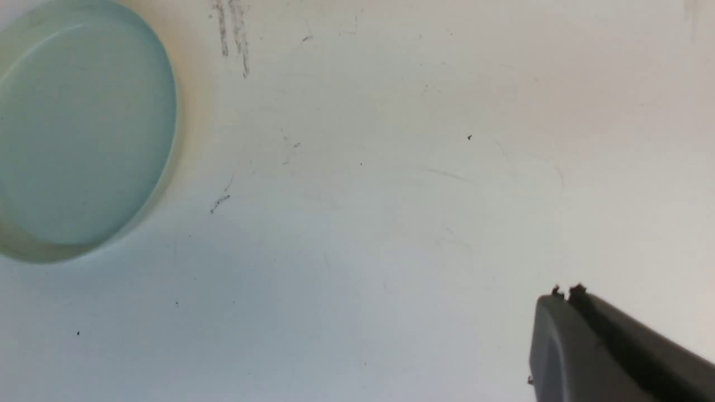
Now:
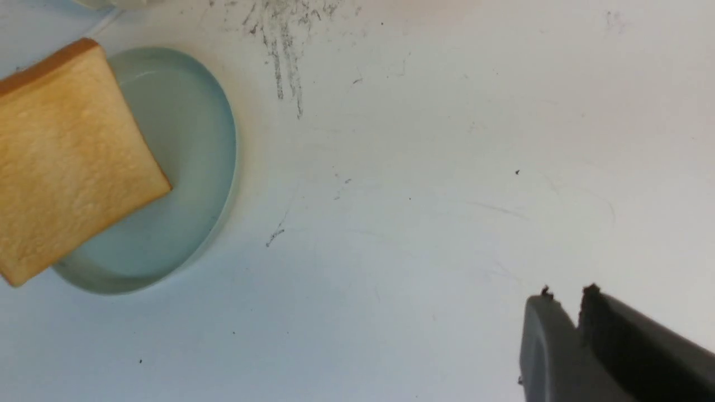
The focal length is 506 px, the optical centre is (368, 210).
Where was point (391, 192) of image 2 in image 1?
[341, 157]
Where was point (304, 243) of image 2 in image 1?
[250, 209]
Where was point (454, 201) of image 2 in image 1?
[406, 167]
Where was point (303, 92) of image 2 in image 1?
[250, 49]
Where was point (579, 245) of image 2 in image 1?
[529, 212]
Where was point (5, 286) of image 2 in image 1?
out of view
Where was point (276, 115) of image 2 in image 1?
[220, 73]
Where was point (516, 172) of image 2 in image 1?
[468, 137]
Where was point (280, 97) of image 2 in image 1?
[225, 54]
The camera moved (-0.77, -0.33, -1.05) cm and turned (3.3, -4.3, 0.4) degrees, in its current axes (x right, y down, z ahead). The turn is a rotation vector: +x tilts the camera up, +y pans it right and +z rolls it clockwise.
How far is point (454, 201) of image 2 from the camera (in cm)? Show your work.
In image 1: (406, 167)
Lens distortion: small
Corrected for the turn = (406, 167) rotated by (-3.3, 4.3, -0.4) degrees = (444, 196)
Disparity in x = 444 - 454 = -10 px
Pixels from centre = 444 - 368 = 76 px
Depth = (focal length * move right - pixels from centre * move ahead) / disparity = (506 * (-0.77) - 76 * (-1.05)) / (-10) = (-389.62 - (-79.8)) / (-10) = -309.82 / (-10) = 31.0 cm
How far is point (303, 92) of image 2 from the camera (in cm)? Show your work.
In image 1: (250, 49)
Lens distortion: small
Corrected for the turn = (250, 49) rotated by (-3.3, 4.3, -0.4) degrees = (290, 83)
Disparity in x = 290 - 303 = -13 px
Pixels from centre = 290 - 368 = -78 px
Depth = (focal length * move right - pixels from centre * move ahead) / disparity = (506 * (-0.77) - (-78) * (-1.05)) / (-13) = (-389.62 - 81.9) / (-13) = -471.52 / (-13) = 36.3 cm
